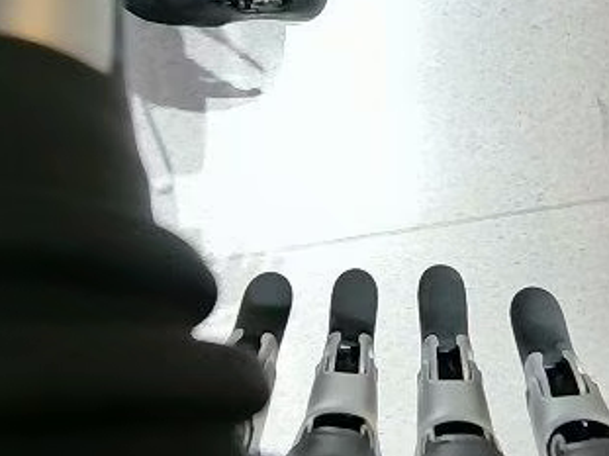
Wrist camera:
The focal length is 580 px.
### depth of point x=459, y=75
I need it in centimeters. Answer in JSON.
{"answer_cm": 49.2}

### From this vantage point, how far off is point x=486, y=141 (centimeters)? Answer in JSON.
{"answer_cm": 50.1}

### Could you check if point x=130, y=2 is closer to the camera than 90 cm? Answer in JSON.
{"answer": true}

### Checking: how far is point x=515, y=255 from my camera right now (centimeters)? Answer in JSON.
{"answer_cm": 52.0}

